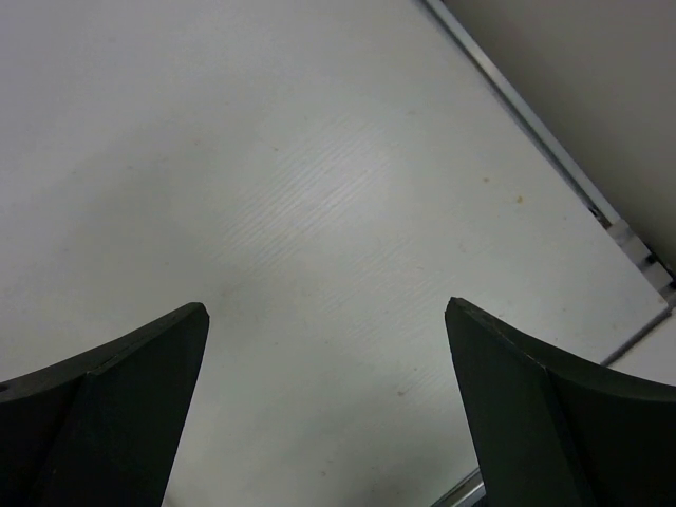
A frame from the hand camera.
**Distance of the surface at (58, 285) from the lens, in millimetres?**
~343 mm

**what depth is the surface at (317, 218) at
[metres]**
~0.349 m

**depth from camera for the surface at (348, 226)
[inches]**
~13.7 in

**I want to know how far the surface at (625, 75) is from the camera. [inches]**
~11.5 in

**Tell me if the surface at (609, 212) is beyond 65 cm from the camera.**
no

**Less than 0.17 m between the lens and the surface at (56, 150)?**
no

